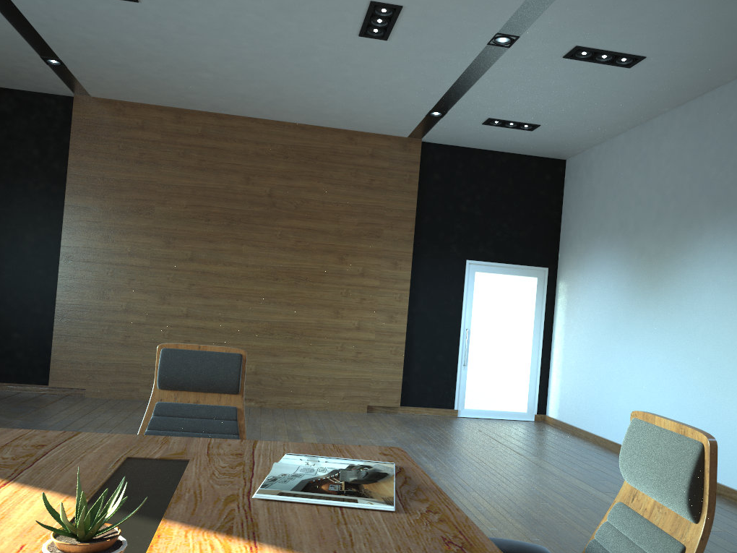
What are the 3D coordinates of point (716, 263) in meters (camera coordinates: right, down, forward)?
(3.18, -0.12, 5.87)

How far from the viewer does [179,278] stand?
26.6ft

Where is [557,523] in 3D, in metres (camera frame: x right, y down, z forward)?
(1.29, 1.69, 4.31)

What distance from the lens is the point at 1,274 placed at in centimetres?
788

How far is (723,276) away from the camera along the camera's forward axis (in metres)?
5.75

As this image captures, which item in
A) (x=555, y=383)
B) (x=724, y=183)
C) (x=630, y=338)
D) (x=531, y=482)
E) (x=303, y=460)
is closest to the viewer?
(x=303, y=460)

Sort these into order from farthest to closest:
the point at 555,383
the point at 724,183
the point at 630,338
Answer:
the point at 555,383 → the point at 630,338 → the point at 724,183

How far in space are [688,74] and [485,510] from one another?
169 inches

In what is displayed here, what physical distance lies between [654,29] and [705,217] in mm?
1949

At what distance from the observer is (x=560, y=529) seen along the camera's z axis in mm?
4175

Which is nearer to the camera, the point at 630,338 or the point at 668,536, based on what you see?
the point at 668,536

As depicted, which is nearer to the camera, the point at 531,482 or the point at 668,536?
the point at 668,536

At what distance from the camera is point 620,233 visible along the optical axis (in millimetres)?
7535

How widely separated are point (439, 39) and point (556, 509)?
3937 mm

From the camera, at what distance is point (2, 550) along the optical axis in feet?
4.11

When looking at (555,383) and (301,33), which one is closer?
(301,33)

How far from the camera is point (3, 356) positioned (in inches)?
308

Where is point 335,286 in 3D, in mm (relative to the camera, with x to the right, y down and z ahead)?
(-433, 135, 8433)

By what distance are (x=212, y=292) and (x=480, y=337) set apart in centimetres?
368

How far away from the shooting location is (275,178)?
8.37 m

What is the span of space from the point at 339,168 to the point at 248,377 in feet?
9.79

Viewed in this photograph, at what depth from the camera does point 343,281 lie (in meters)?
8.45

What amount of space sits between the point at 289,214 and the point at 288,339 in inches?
64.1
